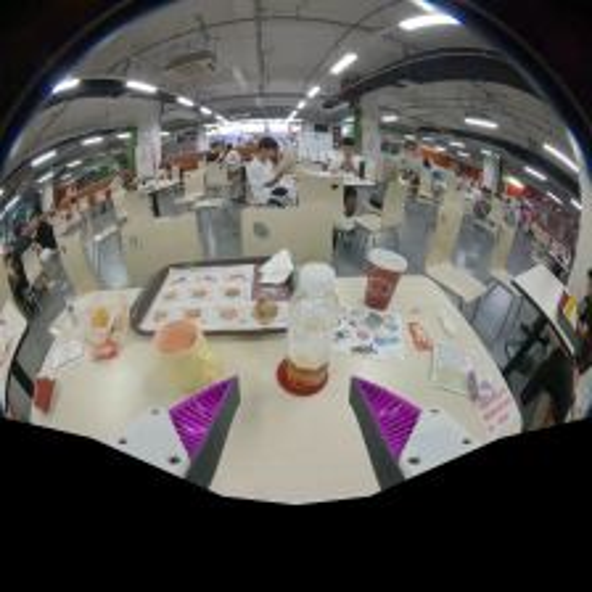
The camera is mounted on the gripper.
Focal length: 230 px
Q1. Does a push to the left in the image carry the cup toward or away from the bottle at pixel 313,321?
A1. Away from.

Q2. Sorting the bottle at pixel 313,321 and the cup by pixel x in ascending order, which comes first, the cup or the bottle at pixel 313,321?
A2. The cup.

